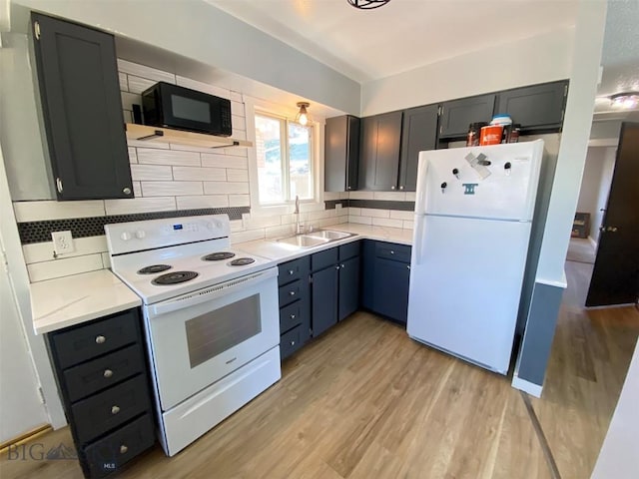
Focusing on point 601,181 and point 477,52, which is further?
point 601,181

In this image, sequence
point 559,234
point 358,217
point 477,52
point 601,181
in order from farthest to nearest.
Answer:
point 601,181
point 358,217
point 477,52
point 559,234

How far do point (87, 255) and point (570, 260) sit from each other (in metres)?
6.76

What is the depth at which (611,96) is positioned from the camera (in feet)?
9.77

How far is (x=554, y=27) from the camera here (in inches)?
72.7

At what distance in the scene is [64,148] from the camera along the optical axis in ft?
4.07

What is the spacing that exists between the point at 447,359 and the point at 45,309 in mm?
2572

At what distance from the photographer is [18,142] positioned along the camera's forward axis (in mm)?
1335

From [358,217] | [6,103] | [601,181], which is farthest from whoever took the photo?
[601,181]

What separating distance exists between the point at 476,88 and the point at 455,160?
81 cm

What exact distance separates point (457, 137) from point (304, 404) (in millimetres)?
2509

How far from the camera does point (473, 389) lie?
6.30ft

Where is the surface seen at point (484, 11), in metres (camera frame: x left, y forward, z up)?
(-1.04, 1.69, 1.44)

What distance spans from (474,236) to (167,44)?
7.46 ft

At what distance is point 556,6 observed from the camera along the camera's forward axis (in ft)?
5.36

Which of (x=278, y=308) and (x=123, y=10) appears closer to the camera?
(x=123, y=10)

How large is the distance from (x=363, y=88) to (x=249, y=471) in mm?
3321

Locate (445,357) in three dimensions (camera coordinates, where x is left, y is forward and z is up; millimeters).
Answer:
(-1064, 2262, -996)

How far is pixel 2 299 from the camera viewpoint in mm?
1401

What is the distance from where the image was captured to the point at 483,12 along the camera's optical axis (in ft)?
5.58

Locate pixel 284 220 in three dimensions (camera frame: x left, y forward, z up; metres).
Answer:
(0.35, 2.67, 0.19)

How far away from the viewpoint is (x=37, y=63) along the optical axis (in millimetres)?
1171
